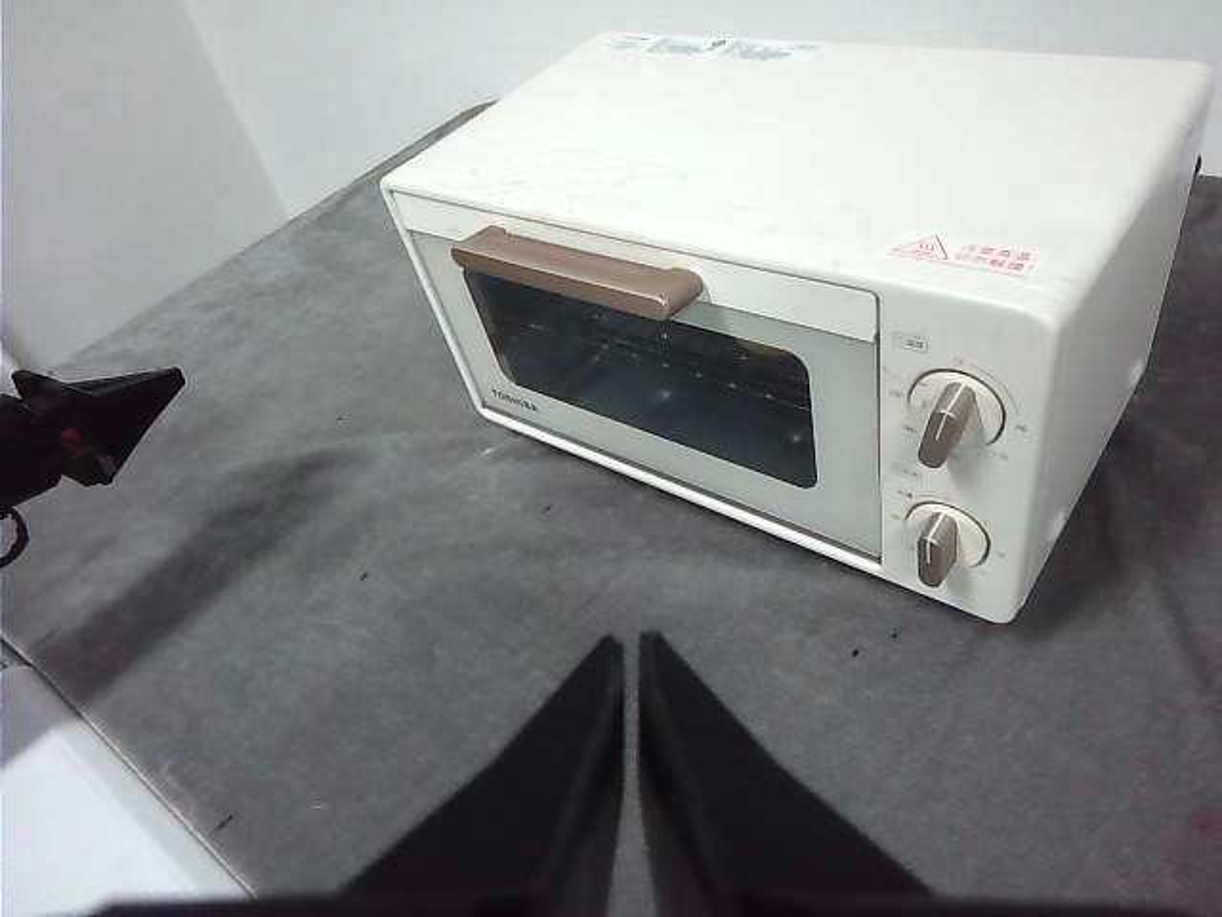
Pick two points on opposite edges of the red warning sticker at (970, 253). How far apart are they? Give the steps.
True size ≈ 4.9 cm
Edge pixels: (900, 241), (1035, 264)
Size in pixels = sqrt((1035 - 900)^2 + (264 - 241)^2) = 137 px
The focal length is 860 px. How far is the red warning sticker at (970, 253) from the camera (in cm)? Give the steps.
Depth = focal length * true size / size in pixels = 860 * 4.9 / 137 = 30.8 cm
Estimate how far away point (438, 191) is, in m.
0.455
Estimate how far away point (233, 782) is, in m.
0.456
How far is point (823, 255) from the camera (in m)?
0.340
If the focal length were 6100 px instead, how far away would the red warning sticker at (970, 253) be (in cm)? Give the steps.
Depth = focal length * true size / size in pixels = 6100 * 4.9 / 137 = 218.2 cm
